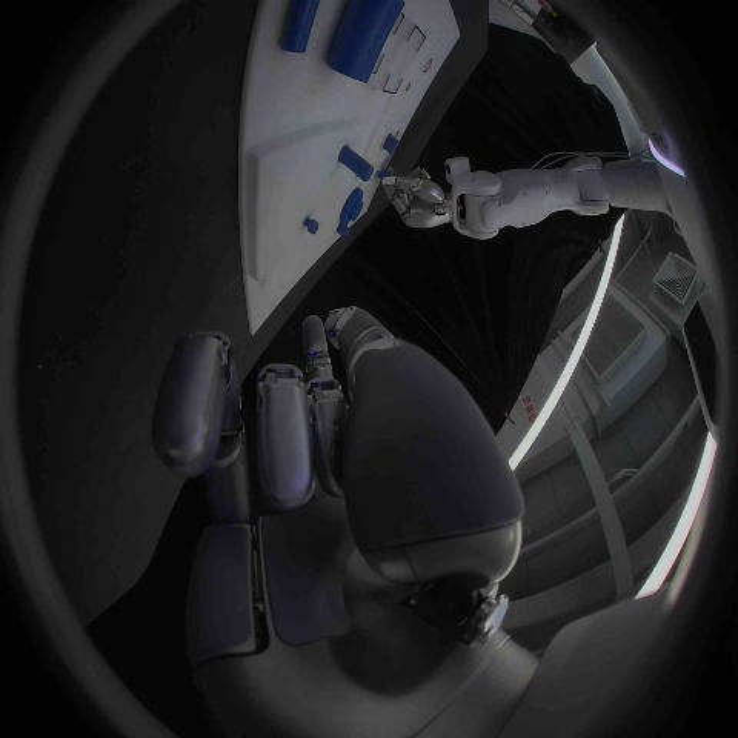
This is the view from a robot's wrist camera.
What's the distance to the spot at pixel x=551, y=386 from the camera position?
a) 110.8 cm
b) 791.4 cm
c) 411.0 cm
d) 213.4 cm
d
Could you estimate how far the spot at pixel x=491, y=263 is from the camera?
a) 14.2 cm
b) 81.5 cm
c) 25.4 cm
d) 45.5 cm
b
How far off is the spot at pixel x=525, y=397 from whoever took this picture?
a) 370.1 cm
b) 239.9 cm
b
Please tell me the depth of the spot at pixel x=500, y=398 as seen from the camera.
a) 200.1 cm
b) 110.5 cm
b
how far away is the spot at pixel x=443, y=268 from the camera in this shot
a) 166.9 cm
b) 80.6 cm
b
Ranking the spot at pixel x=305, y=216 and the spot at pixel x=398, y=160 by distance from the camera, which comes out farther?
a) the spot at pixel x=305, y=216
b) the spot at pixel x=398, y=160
b
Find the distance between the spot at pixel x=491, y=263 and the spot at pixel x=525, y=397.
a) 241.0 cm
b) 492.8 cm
a
